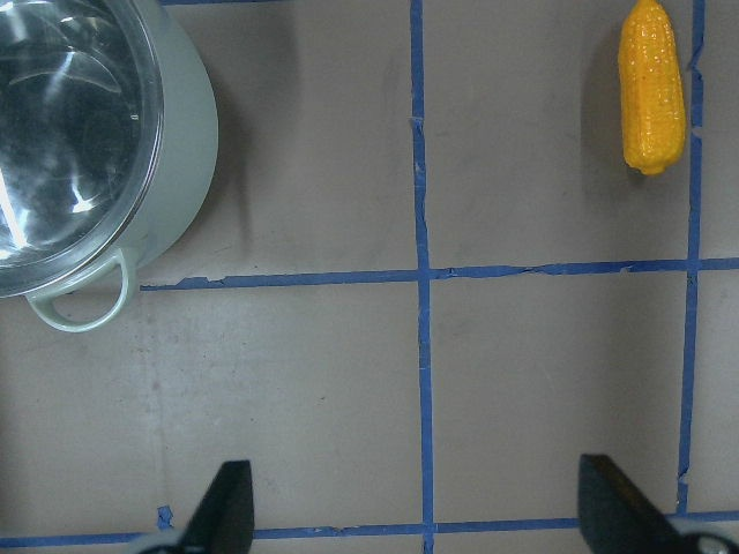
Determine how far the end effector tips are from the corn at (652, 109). 37.8 cm
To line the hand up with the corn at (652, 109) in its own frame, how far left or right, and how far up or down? right by 20.6 cm, then up by 16.5 cm
